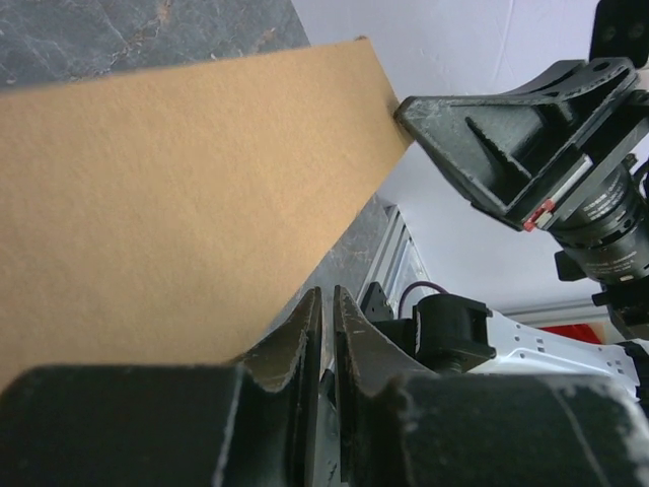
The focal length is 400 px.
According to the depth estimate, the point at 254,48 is 0.441 meters from the camera.
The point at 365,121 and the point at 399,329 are 0.341 meters apart.
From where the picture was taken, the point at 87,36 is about 0.270 meters away.
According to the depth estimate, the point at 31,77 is 0.233 meters from the camera.
